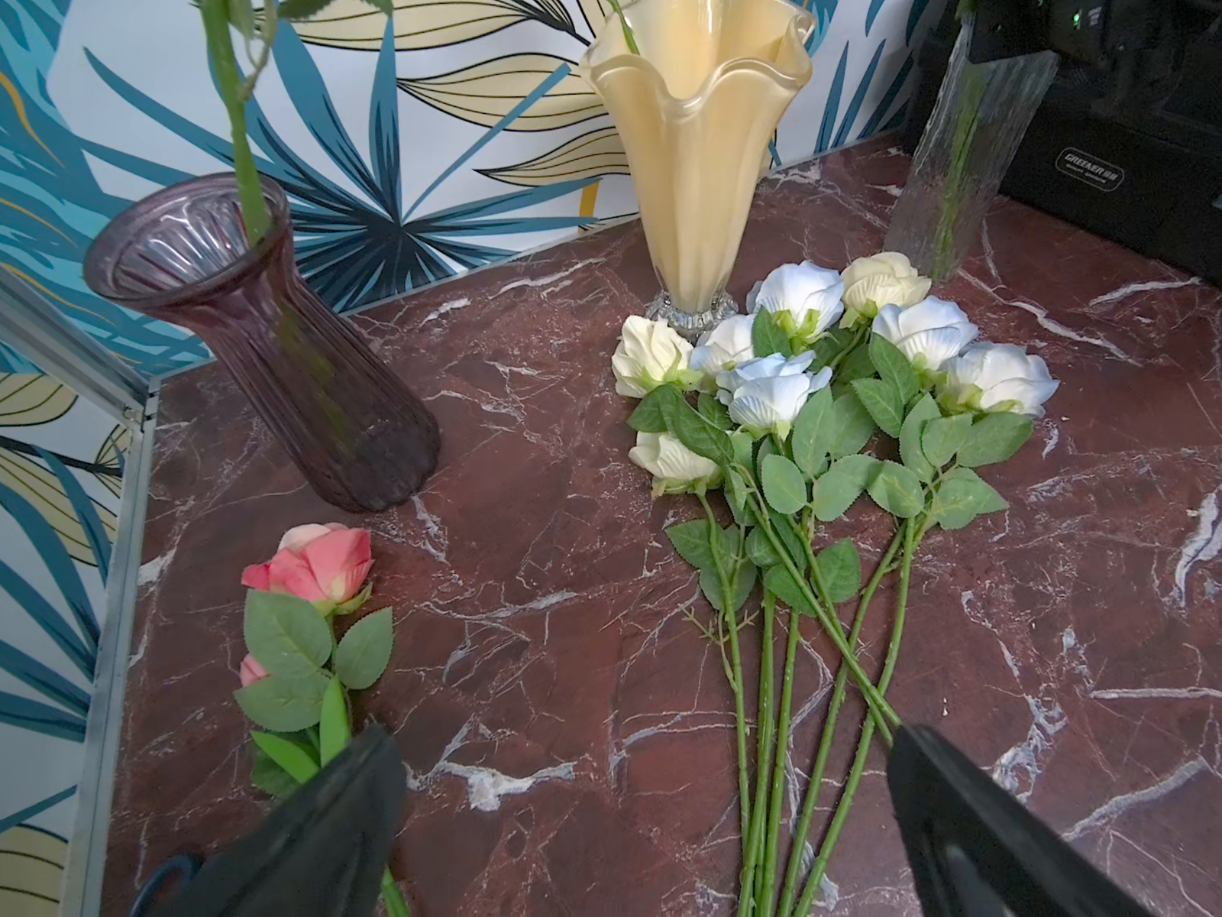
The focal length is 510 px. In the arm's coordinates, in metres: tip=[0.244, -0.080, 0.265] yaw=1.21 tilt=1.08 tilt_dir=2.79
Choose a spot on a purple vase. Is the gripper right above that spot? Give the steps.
Purple vase: at (174, 265)
Going straight down, the gripper lands at: (656, 810)
Gap right in the image ≈ -0.265 m
Gap up in the image ≈ 0.234 m
Image right, in the arm's axes = (cos(yaw), sin(yaw)) = (cos(1.21), sin(1.21)) = (0.353, 0.936)
Image up, in the arm's axes = (-sin(yaw), cos(yaw)) = (-0.936, 0.353)
Move = gap right × image right + gap up × image up = -0.265 × (0.353, 0.936) + 0.234 × (-0.936, 0.353) = (-0.313, -0.165) m
Target = tip + move = (0.244, -0.080) + (-0.313, -0.165) = (-0.069, -0.245) m
Distance to move = √((-0.313)² + (-0.165)²) = 0.354 m
Lined up (within 0.02 m)? 0.354 ≥ 0.02, so no
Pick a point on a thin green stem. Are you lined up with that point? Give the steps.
Thin green stem: at (892, 552)
Going straight down, the gripper lands at: (656, 810)
Gap right in the image ≈ 0.174 m
Gap up in the image ≈ 0.147 m
Image right, in the arm's axes = (cos(yaw), sin(yaw)) = (cos(1.21), sin(1.21)) = (0.353, 0.936)
Image up, in the arm's axes = (-sin(yaw), cos(yaw)) = (-0.936, 0.353)
Move = gap right × image right + gap up × image up = 0.174 × (0.353, 0.936) + 0.147 × (-0.936, 0.353) = (-0.076, 0.215) m
Target = tip + move = (0.244, -0.080) + (-0.076, 0.215) = (0.168, 0.135) m
Distance to move = √((-0.076)² + 0.215²) = 0.228 m
Lined up (within 0.02 m)? 0.228 ≥ 0.02, so no
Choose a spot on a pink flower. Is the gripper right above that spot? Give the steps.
Pink flower: at (321, 562)
Going straight down, the gripper lands at: (656, 810)
Gap right in the image ≈ -0.224 m
Gap up in the image ≈ 0.131 m
Image right, in the arm's axes = (cos(yaw), sin(yaw)) = (cos(1.21), sin(1.21)) = (0.353, 0.936)
Image up, in the arm's axes = (-sin(yaw), cos(yaw)) = (-0.936, 0.353)
Move = gap right × image right + gap up × image up = -0.224 × (0.353, 0.936) + 0.131 × (-0.936, 0.353) = (-0.202, -0.163) m
Target = tip + move = (0.244, -0.080) + (-0.202, -0.163) = (0.042, -0.243) m
Distance to move = √((-0.202)² + (-0.163)²) = 0.260 m
Lined up (within 0.02 m)? 0.260 ≥ 0.02, so no
